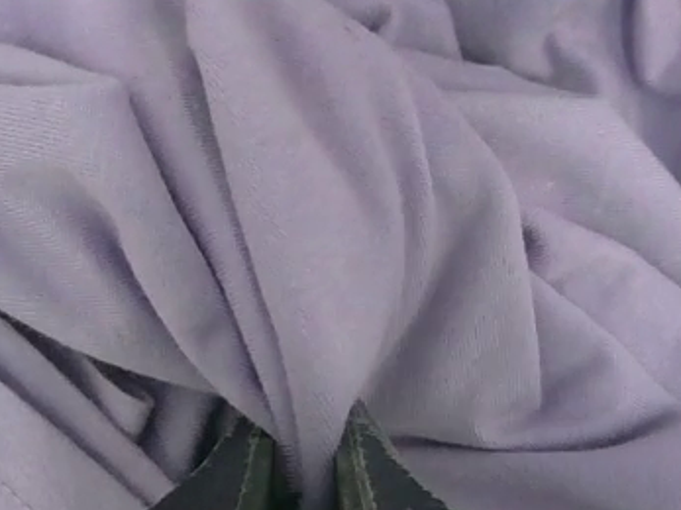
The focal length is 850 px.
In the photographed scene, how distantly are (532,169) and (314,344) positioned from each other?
0.060 meters

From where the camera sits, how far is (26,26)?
0.468 feet

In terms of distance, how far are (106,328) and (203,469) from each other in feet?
0.107

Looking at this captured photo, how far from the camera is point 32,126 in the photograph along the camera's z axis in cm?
12.9

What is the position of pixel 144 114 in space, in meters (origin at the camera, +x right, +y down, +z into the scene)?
(-0.031, -0.022, 0.136)

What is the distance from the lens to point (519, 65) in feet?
0.572

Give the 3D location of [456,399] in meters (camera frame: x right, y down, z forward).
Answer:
(0.019, 0.023, 0.136)

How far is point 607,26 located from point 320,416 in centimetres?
10.4

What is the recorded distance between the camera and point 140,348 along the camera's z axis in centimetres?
12.7

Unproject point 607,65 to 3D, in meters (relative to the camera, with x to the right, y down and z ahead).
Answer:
(0.053, -0.037, 0.174)

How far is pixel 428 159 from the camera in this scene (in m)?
0.147

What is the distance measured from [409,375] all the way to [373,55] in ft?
0.181

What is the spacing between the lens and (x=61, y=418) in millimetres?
126

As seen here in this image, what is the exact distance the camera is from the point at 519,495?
0.453ft

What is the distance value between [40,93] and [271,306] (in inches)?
1.91

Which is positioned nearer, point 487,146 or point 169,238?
point 169,238

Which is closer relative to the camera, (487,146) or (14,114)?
(14,114)

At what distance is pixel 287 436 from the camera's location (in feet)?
0.399

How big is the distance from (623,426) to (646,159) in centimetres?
5.1

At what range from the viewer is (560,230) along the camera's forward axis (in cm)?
15.4

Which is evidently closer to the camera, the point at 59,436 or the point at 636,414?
the point at 59,436
